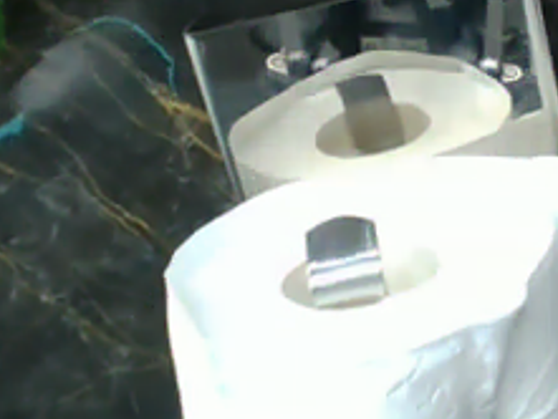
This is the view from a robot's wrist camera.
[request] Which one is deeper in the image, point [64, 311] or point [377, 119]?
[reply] Point [64, 311]
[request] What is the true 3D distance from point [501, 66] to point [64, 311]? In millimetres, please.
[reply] 158 mm
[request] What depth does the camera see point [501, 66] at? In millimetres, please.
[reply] 303 mm
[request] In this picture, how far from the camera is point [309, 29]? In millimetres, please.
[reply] 310 mm
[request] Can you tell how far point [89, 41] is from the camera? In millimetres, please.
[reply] 325 mm
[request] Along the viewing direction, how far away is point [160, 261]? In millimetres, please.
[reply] 354 mm
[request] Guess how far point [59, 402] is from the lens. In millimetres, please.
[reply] 384 mm
